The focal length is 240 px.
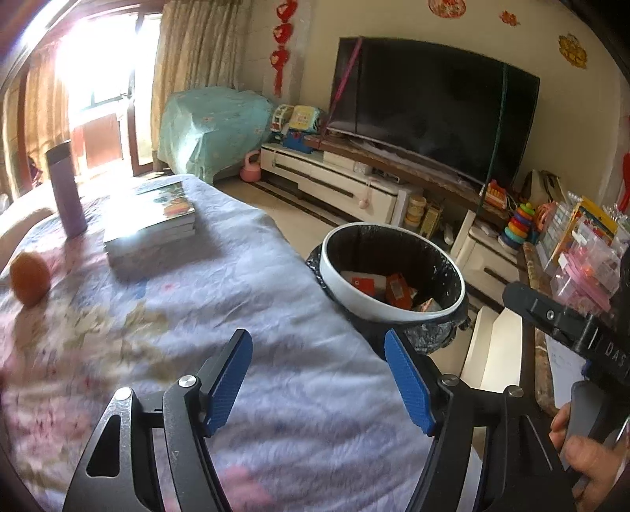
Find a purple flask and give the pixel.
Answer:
(67,189)

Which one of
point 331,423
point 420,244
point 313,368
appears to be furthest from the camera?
point 420,244

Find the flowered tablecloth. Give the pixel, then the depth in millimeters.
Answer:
(236,276), 273 millimeters

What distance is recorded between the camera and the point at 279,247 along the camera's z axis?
321 millimetres

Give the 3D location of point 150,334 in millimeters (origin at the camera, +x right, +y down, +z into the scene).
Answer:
(-166, 63, 194)

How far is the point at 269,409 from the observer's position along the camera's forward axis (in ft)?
0.544

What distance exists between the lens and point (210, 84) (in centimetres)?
174.6

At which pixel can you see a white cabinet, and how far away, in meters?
(335, 181), 1.346 meters

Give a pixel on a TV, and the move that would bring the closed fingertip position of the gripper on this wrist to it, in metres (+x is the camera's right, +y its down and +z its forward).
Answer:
[429, 106], offset (0.582, -0.891, 0.839)

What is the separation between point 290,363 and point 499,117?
1.243 metres

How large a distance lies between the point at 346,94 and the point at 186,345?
159.2cm

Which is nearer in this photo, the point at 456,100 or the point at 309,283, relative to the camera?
the point at 309,283

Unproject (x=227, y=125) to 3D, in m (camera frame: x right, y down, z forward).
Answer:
(-0.656, -1.046, 1.443)

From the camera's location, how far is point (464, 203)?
0.954 m

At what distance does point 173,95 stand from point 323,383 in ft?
8.213

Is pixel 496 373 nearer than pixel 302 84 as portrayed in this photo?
Yes

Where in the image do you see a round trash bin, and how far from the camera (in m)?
(394, 276), 0.358 m

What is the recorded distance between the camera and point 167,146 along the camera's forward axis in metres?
1.653

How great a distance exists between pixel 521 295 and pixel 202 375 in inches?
6.55

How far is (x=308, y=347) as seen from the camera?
0.701ft

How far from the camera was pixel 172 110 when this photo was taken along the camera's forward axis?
1.486m

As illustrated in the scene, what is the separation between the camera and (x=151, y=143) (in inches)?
66.74
